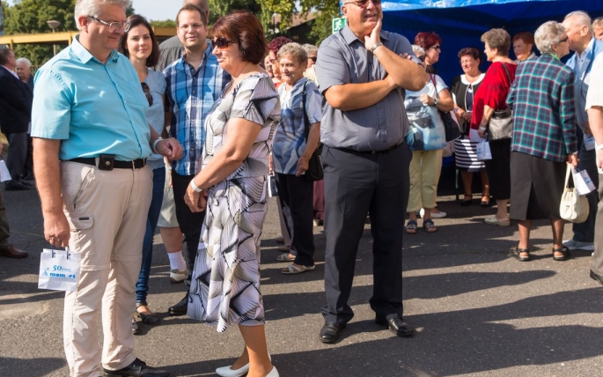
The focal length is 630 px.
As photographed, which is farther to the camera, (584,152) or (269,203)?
(269,203)

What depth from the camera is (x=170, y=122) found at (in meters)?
4.59

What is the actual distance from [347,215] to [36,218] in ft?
17.7

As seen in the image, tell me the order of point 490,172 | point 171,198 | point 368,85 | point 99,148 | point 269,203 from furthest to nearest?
1. point 269,203
2. point 490,172
3. point 171,198
4. point 368,85
5. point 99,148

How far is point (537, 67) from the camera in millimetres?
5421

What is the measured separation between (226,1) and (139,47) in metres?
39.6

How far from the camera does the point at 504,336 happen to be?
397 centimetres

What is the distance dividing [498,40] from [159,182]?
4227mm

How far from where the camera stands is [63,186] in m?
3.10

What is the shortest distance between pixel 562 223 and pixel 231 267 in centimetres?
362

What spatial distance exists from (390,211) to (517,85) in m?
2.35

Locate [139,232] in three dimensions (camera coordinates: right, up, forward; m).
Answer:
(-0.88, -0.24, 3.43)

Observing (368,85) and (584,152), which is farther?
(584,152)

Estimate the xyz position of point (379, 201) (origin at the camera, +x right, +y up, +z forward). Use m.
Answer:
(0.49, -0.08, 3.97)

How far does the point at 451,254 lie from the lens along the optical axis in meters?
5.89

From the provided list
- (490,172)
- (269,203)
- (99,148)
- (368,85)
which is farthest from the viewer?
(269,203)

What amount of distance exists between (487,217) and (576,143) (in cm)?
220

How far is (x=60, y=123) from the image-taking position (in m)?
2.98

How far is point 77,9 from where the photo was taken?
3.11 metres

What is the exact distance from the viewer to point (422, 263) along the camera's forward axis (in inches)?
221

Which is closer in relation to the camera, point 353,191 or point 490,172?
point 353,191

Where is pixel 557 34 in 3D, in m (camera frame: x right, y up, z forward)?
(2.16, 1.30, 5.36)

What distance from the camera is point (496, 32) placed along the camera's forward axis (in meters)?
6.82
